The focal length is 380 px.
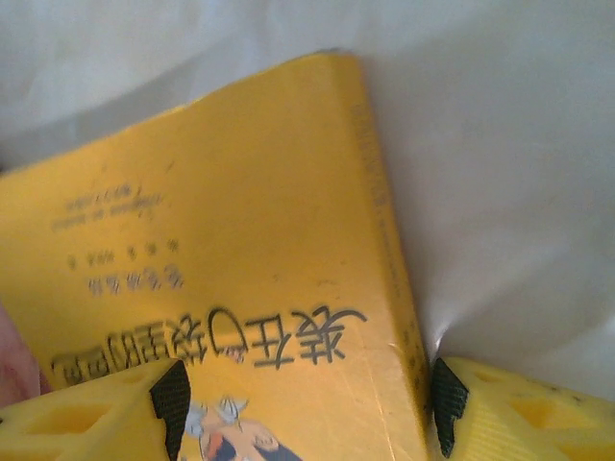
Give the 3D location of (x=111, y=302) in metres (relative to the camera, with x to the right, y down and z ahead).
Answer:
(-0.058, 0.020, 0.111)

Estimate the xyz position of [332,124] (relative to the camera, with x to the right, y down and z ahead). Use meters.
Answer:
(0.005, -0.021, 0.073)

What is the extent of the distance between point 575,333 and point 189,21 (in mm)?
112

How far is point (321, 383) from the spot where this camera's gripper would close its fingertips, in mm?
3

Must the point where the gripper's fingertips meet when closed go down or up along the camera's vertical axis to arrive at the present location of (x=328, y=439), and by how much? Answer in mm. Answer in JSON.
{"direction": "down", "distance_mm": 19}

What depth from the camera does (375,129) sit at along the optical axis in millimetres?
80

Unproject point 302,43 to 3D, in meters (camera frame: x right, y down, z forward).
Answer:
(-0.001, -0.042, 0.082)

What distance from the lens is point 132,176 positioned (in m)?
0.095

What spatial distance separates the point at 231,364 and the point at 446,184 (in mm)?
73

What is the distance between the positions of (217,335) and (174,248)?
26 mm

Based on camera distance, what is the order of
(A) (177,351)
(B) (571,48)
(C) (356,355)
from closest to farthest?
(B) (571,48) → (C) (356,355) → (A) (177,351)

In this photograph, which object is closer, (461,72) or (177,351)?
(461,72)

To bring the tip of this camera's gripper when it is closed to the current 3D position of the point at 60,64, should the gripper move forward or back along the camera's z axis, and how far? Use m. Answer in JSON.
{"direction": "forward", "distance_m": 0.020}

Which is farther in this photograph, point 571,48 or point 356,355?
point 356,355

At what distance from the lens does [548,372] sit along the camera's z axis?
0.275 ft

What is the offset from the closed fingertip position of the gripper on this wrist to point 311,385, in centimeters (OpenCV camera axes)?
(0.0, 0.3, 0.3)

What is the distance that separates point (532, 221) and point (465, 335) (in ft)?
0.102

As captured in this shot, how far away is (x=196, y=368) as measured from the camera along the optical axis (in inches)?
4.34

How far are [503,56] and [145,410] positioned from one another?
0.094m

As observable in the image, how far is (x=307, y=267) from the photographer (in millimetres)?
86

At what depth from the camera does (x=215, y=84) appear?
9.4 cm

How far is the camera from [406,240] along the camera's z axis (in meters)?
0.087

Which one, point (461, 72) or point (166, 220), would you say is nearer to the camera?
point (461, 72)

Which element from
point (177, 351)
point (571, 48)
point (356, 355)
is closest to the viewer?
point (571, 48)

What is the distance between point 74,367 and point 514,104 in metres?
0.147

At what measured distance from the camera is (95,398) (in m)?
0.072

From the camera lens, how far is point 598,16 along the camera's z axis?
6.1cm
